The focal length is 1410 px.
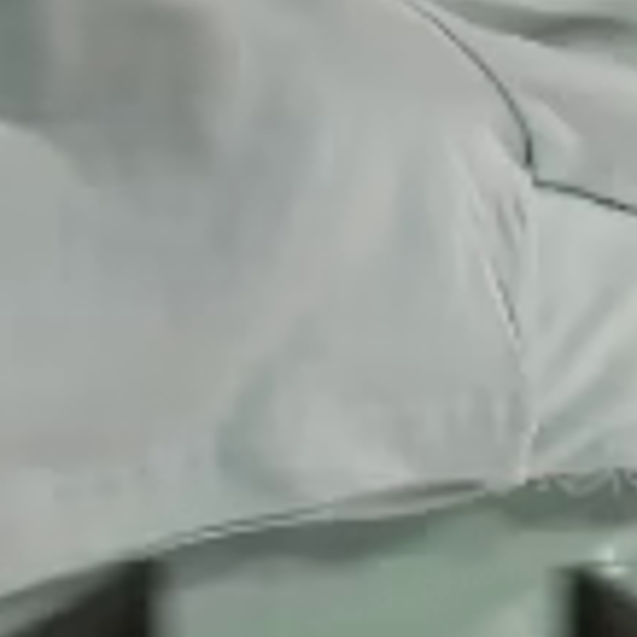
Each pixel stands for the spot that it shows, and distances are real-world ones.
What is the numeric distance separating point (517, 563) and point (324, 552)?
72 millimetres

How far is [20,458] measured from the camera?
284 mm

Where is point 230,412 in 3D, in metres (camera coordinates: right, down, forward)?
(-0.020, 0.021, 0.319)

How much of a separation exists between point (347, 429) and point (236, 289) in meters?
0.048

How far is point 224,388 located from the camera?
31.7cm

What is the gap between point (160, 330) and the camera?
0.306 m

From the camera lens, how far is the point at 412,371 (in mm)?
355

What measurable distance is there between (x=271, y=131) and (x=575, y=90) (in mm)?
108

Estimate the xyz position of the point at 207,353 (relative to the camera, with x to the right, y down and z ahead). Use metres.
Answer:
(-0.025, 0.008, 0.314)

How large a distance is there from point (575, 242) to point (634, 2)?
0.073 m

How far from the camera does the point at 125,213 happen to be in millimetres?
299

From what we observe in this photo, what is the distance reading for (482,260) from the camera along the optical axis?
37.0 centimetres

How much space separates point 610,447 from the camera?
410 mm

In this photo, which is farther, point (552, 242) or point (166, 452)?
point (552, 242)

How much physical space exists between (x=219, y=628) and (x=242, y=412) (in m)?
0.050

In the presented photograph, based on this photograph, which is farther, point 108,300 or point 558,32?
point 558,32

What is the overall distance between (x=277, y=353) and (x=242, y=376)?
1.1 cm

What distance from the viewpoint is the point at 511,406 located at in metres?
0.381

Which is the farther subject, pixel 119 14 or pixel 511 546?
pixel 511 546

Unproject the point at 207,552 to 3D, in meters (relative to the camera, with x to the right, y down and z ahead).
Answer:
(-0.025, 0.053, 0.316)

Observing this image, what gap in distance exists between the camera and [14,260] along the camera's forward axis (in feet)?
0.927
